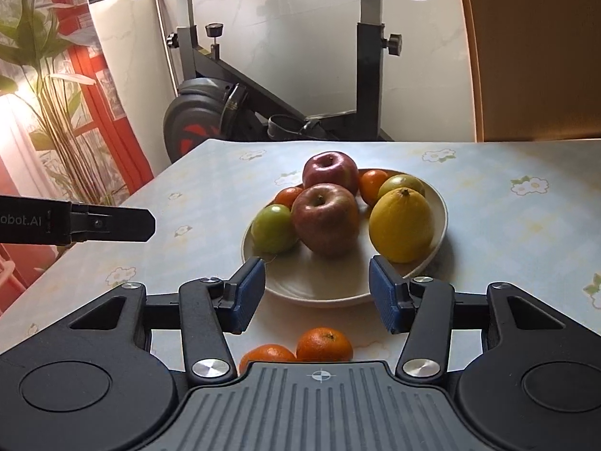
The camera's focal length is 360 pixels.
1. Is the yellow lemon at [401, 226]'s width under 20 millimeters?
no
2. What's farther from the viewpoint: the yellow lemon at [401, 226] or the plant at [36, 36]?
plant
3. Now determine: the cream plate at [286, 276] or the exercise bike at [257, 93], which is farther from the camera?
exercise bike
